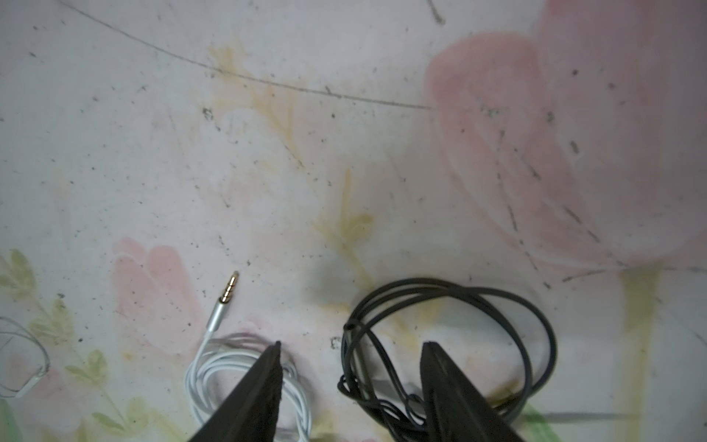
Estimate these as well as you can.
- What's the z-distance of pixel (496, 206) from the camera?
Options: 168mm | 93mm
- 93mm
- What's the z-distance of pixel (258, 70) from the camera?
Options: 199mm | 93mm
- 93mm
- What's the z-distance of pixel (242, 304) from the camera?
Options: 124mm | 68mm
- 124mm
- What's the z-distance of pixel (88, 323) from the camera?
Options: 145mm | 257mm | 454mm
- 145mm
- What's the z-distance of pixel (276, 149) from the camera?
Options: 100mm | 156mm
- 100mm
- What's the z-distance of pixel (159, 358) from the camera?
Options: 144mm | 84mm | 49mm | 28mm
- 144mm
